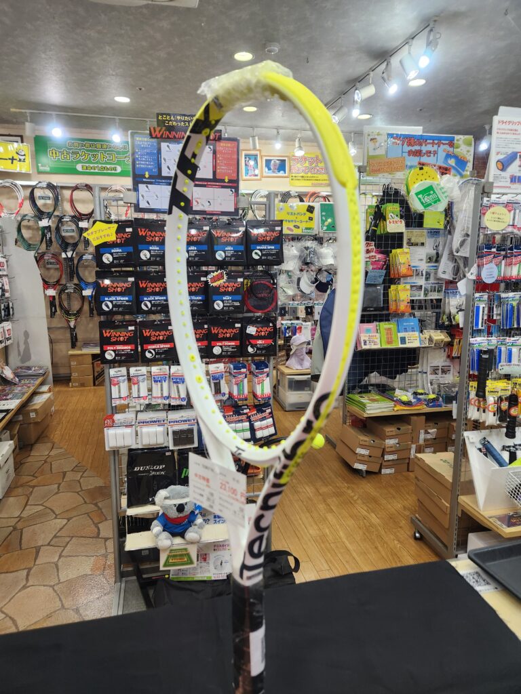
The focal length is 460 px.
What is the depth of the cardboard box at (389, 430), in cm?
304.7
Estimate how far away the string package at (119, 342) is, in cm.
178.5
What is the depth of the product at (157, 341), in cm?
165.2
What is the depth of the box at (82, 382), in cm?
499.6
